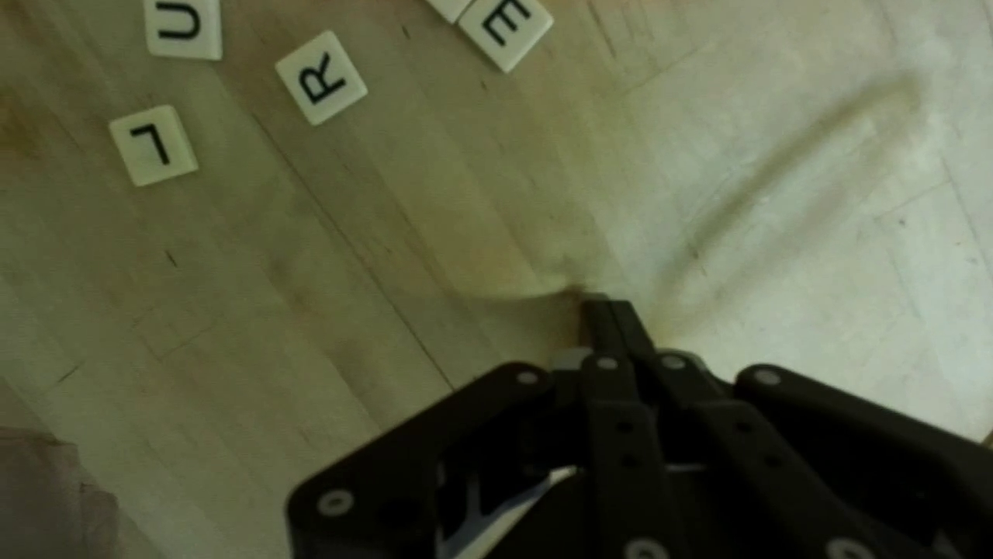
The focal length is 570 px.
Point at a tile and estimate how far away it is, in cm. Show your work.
Location: (319, 74)
Endpoints: (292, 96), (349, 60)
Apparent size = sqrt((349 - 292)**2 + (96 - 60)**2) = 67 px
Actual size ~ 1.9 cm
Depth = focal length * actual size / apparent size = 570 * 1.9 / 67 = 16.2 cm
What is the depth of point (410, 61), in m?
0.157
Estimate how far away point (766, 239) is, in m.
0.169
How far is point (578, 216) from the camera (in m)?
0.168
